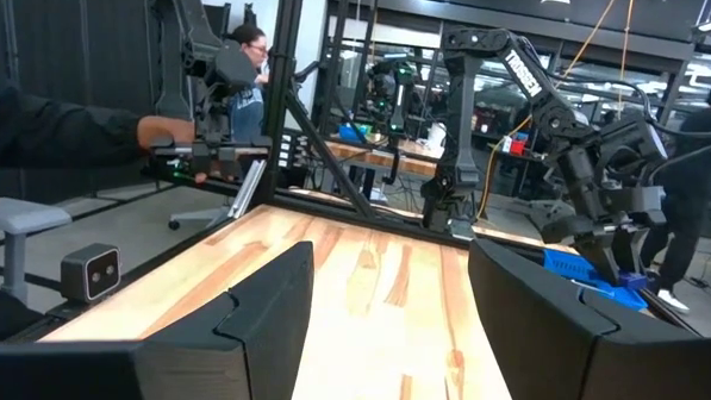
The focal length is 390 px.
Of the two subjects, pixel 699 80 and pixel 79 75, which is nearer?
pixel 79 75

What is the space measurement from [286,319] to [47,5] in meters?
2.910

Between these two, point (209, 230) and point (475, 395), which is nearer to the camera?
point (475, 395)

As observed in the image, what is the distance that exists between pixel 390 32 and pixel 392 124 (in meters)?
2.597

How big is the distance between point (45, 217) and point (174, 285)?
32.7 cm

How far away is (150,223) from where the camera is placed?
253.0cm

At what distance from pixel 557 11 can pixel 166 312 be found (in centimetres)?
466.1

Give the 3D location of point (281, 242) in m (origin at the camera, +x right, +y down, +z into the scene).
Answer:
(-0.121, 0.069, 0.643)

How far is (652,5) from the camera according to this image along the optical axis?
12.588 feet

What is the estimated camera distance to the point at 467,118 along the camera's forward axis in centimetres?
72.4

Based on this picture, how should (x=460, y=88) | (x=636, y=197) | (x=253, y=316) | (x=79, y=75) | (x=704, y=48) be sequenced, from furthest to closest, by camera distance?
(x=704, y=48), (x=79, y=75), (x=460, y=88), (x=636, y=197), (x=253, y=316)

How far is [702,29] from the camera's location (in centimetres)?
367.6

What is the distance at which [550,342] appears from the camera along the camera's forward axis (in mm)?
69

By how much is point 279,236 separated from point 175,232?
6.848 ft

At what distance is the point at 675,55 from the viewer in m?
3.906

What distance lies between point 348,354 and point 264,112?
0.528m

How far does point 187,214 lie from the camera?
2.793 meters

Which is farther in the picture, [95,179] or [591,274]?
[95,179]

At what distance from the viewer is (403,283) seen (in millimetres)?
577

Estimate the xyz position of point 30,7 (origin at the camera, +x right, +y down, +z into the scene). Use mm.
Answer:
(-1739, -1029, 2079)

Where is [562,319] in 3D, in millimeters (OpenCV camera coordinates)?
(35, 20, 65)

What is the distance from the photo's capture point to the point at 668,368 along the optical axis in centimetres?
4.5

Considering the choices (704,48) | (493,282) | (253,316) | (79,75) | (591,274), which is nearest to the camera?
(253,316)
